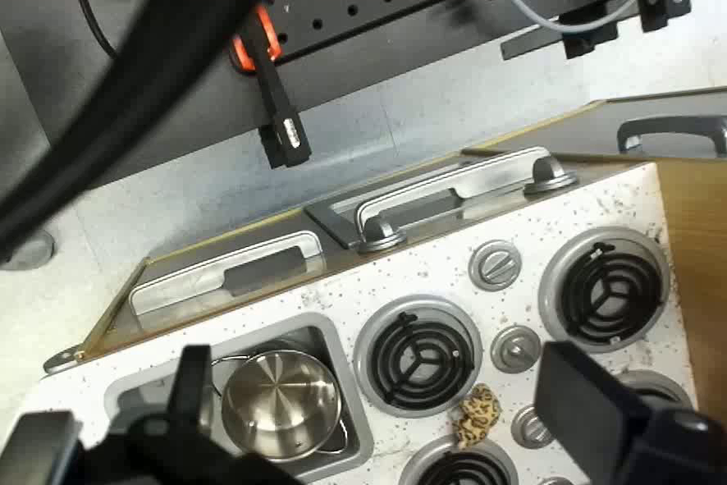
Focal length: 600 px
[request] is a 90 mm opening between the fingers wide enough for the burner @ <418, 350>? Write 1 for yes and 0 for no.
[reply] 0
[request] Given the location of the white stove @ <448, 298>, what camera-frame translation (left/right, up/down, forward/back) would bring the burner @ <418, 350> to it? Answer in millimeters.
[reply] Right: 30 mm, up: 54 mm and back: 3 mm
